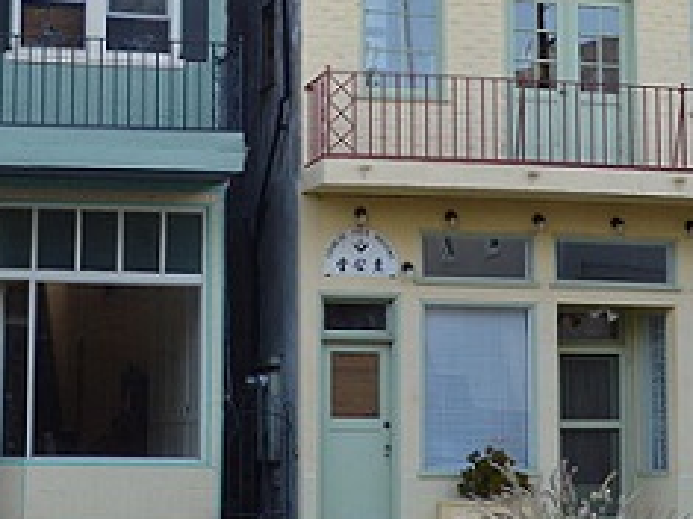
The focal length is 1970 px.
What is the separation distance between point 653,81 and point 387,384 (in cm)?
455

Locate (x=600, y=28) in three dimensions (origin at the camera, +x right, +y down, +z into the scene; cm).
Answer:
(282, -257, 2190)

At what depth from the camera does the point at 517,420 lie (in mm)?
21095

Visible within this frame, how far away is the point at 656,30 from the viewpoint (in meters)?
21.9

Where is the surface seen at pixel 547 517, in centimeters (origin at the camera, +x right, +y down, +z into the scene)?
(90, 116, 895)

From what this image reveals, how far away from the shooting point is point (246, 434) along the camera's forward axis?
71.9 ft

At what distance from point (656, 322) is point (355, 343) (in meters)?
3.63

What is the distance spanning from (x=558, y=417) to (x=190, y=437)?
4.04m

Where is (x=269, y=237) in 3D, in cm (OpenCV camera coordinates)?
(-85, -25, 2194)

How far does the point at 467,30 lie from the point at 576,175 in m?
2.01

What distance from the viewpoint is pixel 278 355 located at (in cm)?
2136

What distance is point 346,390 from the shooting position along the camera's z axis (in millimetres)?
20721

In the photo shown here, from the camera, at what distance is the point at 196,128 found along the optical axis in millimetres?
19854

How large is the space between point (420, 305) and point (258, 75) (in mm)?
3529

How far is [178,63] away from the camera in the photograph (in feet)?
66.0

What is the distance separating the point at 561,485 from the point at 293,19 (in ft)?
40.9

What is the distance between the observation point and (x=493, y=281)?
21102 millimetres

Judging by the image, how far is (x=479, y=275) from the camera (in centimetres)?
2110
